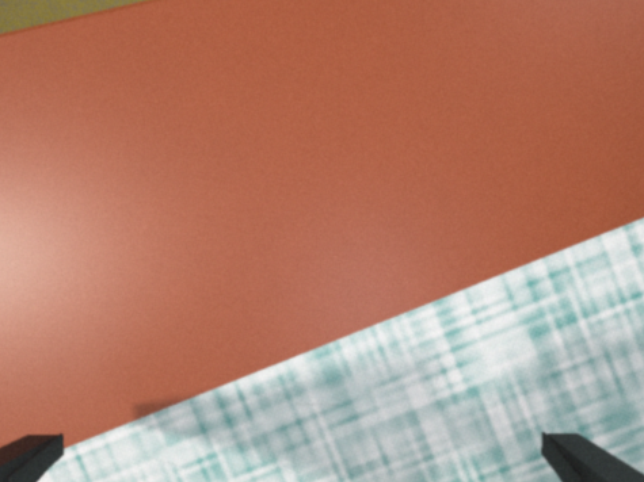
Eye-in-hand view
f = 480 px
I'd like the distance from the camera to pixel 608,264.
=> It's about 12.0 cm away.
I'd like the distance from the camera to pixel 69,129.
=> It's about 12.7 cm away.
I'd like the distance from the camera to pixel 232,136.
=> It's about 12.5 cm away.
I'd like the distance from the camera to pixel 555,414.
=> It's about 12.2 cm away.
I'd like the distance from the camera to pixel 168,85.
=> It's about 12.5 cm away.
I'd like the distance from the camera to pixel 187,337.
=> It's about 12.8 cm away.
